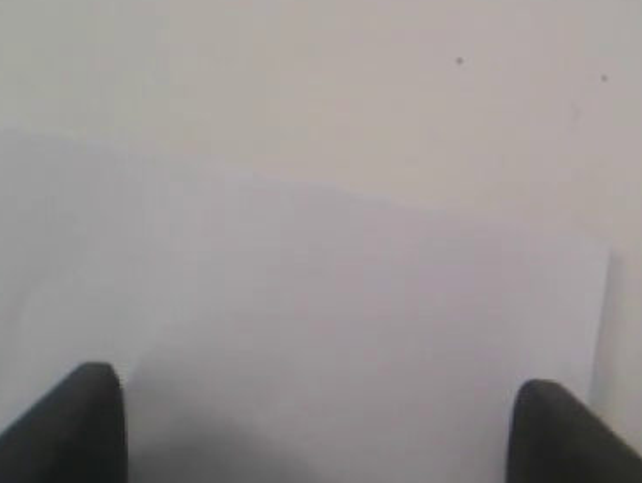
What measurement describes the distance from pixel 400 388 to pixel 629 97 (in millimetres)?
58

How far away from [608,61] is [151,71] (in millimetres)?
71

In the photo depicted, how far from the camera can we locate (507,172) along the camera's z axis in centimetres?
13.1

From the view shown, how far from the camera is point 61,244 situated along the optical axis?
131mm

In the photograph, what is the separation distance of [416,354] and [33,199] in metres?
0.06

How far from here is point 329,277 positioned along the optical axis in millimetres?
128

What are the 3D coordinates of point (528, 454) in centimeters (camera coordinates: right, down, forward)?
(2.7, 2.8, 11.1)

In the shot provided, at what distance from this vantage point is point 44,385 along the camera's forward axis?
0.13 m

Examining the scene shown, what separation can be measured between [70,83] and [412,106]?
0.173ft

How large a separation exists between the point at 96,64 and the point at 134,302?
37mm

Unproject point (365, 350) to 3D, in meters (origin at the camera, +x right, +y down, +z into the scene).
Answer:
(0.007, 0.016, 0.126)

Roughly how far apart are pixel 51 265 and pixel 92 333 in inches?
0.48

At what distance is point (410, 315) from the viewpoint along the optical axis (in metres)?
0.13

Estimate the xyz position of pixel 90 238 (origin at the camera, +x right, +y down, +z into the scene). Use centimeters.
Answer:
(-3.5, -0.1, 13.1)

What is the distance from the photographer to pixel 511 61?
13.4cm

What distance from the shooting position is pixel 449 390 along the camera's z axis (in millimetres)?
126

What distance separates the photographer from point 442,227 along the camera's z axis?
0.426 ft

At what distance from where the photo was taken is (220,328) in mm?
127
